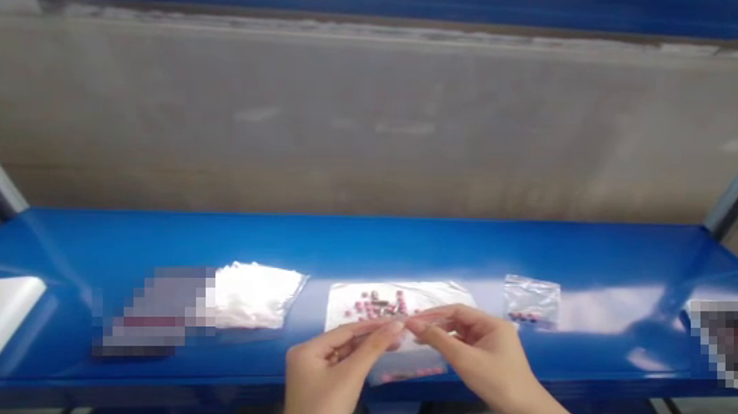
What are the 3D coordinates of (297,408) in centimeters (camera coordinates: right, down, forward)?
(-4.7, 17.5, 28.2)

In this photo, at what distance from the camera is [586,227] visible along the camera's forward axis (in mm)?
731

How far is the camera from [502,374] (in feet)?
0.903

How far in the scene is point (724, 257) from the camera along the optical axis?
699 mm

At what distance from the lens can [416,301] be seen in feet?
1.676

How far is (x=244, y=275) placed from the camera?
54.2 cm

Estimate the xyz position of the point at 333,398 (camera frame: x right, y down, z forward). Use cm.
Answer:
(-2.3, 16.8, 28.1)

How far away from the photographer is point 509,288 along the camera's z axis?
52.9 centimetres

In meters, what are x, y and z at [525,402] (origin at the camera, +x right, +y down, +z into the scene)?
(0.102, 0.172, 0.262)

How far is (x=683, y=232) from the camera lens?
700 mm

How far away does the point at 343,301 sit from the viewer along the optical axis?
51.7 cm

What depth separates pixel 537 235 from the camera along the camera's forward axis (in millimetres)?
716
